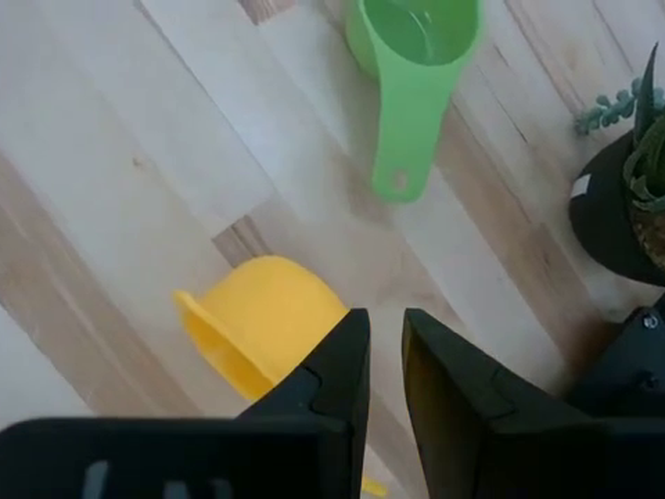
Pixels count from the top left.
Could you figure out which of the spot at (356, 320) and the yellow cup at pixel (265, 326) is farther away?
Checking the spot at (356, 320) against the yellow cup at pixel (265, 326), the farther from the camera turns out to be the yellow cup at pixel (265, 326).
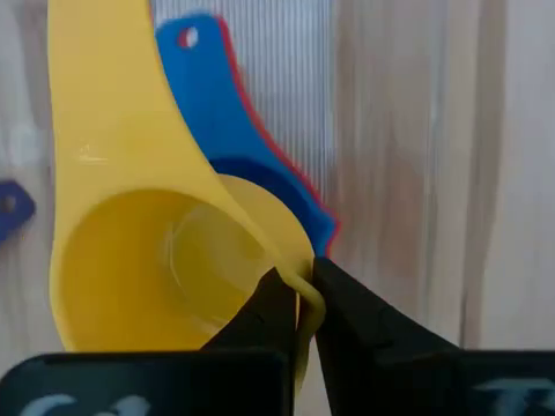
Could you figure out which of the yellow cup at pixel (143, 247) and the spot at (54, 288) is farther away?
Checking the yellow cup at pixel (143, 247) against the spot at (54, 288), the farther from the camera turns out to be the yellow cup at pixel (143, 247).
